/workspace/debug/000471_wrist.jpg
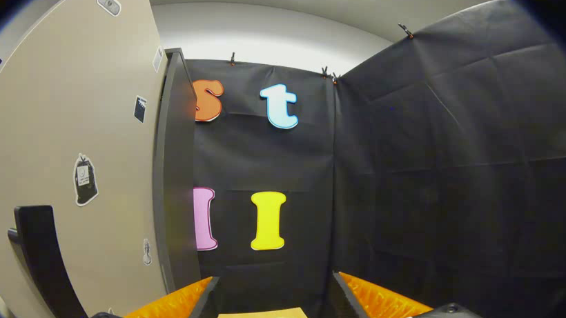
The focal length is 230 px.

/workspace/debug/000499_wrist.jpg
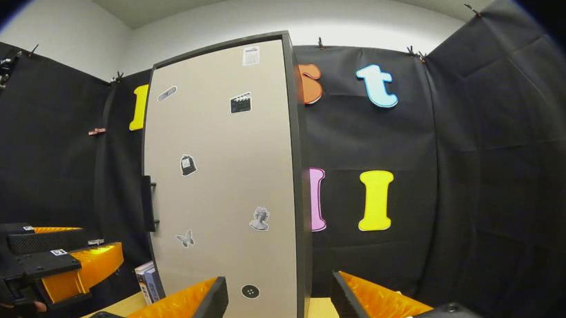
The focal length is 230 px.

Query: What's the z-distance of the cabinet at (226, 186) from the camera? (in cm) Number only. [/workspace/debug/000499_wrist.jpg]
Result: 35.2
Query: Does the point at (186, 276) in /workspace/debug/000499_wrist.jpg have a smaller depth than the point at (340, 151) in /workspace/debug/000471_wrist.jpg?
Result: yes
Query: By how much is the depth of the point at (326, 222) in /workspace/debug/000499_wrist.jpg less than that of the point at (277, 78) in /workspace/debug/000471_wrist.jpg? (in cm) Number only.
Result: 13.6
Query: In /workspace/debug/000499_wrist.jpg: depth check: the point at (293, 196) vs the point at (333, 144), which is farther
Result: point at (333, 144)
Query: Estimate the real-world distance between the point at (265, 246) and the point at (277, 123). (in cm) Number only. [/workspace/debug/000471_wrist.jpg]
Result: 55.7
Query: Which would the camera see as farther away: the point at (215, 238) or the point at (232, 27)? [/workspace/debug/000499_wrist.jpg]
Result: point at (232, 27)
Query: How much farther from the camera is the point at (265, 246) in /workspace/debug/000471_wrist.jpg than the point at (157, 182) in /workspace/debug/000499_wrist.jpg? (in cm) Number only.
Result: 40.7
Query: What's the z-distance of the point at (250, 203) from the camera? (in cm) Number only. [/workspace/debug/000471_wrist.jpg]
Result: 80.9
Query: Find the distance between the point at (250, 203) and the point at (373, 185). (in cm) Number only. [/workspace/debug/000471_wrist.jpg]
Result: 45.4
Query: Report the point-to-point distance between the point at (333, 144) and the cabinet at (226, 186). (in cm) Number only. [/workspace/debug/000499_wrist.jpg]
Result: 55.9
